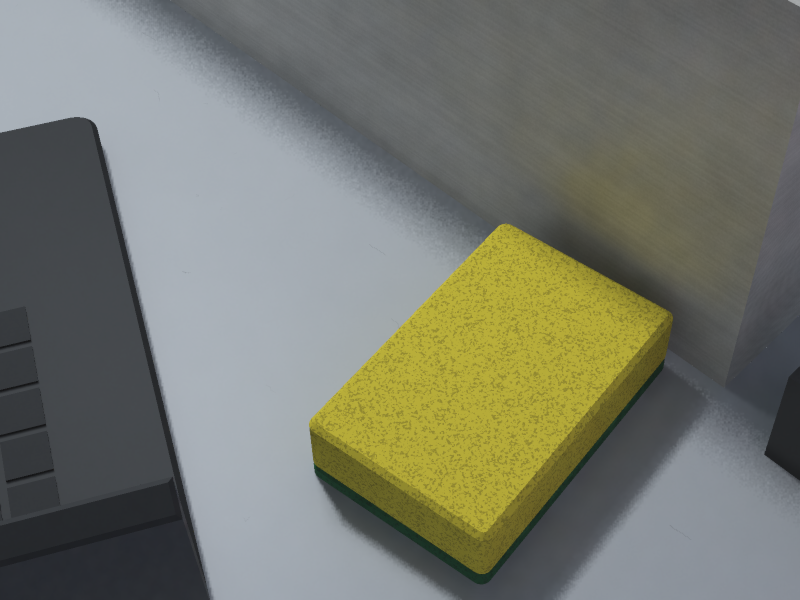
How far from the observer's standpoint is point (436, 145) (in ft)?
1.874

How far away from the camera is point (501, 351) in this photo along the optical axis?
0.499 m

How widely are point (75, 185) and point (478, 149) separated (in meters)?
0.159

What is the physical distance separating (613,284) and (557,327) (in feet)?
0.092

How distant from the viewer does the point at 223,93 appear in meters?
0.626

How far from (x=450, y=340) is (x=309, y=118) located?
0.154 m

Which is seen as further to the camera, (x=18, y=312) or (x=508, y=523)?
(x=18, y=312)

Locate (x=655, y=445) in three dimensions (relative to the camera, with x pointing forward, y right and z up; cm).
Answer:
(51.1, 8.9, -5.0)

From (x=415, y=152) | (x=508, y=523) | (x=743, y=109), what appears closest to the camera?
(x=743, y=109)

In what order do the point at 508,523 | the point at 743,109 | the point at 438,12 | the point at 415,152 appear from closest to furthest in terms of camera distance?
the point at 743,109 < the point at 508,523 < the point at 438,12 < the point at 415,152

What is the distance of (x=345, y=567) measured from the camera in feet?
1.586

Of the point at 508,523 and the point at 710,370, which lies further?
the point at 710,370

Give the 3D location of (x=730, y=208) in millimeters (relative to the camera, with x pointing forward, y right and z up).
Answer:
(465, 104, 29)

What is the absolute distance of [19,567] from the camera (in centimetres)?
26.5

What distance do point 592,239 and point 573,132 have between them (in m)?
0.047

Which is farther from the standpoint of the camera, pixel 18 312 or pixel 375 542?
pixel 18 312

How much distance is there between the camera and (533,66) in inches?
19.57

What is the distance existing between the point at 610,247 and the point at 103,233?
0.191 m

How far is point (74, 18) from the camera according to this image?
658mm

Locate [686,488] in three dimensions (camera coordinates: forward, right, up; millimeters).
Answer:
(500, 97, -64)

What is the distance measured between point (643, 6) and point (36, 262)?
24.8 centimetres

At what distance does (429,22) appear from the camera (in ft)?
1.727

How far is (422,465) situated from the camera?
1.545ft
